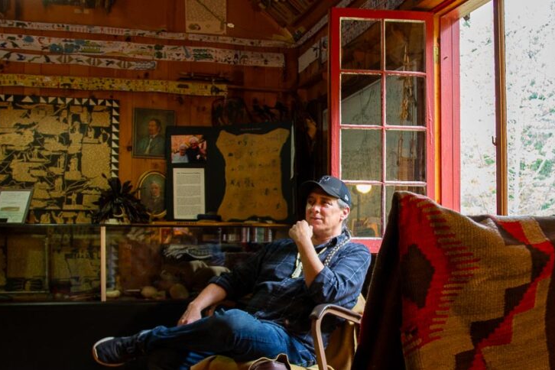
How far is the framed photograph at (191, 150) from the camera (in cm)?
498.0
